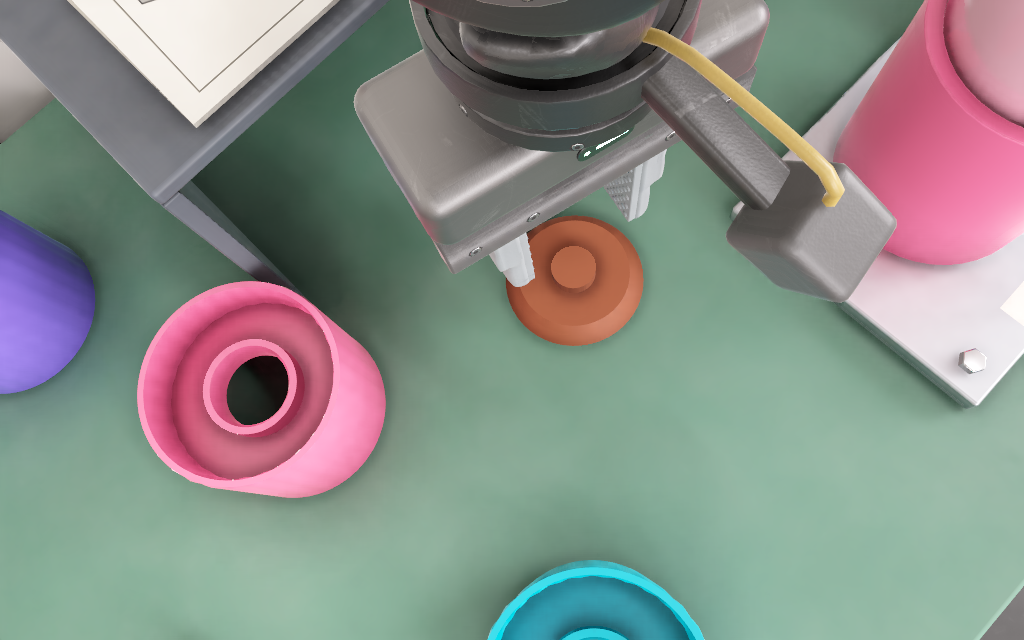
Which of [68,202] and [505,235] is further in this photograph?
[68,202]

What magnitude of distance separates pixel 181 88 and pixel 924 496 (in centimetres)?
35.4

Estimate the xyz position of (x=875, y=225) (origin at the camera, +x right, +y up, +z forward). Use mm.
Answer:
(80, 21, 172)

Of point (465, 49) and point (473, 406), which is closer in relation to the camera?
point (465, 49)

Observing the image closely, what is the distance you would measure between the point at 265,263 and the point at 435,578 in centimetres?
16.7

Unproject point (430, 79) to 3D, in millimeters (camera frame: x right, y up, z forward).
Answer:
(-22, 66, 213)

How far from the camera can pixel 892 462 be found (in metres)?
0.36

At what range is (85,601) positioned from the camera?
1.255 ft

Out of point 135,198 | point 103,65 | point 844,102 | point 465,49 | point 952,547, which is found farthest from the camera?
point 135,198

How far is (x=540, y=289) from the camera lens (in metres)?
0.39

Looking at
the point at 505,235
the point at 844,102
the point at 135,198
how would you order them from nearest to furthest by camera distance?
1. the point at 505,235
2. the point at 844,102
3. the point at 135,198

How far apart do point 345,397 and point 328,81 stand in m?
0.21

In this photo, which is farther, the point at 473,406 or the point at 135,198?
the point at 135,198

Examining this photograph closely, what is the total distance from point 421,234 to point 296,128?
3.93 inches

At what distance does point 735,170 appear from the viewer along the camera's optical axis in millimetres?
177

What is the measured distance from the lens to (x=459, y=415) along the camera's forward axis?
1.280ft

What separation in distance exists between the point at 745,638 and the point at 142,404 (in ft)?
0.93

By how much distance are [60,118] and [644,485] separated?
1.290 feet

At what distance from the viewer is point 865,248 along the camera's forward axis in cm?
17.2

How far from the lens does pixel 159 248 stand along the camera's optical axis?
0.43 meters

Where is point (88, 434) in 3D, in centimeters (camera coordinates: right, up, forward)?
(-22.0, -5.9, 40.6)

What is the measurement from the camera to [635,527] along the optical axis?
36.8 centimetres

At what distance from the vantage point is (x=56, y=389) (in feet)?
1.36
